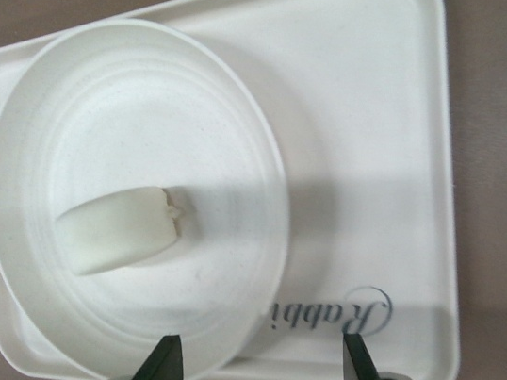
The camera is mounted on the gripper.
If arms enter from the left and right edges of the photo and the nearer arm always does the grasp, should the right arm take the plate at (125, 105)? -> No
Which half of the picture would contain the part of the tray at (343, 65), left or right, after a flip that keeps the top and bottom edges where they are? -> Left
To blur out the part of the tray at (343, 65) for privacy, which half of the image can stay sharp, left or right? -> Left
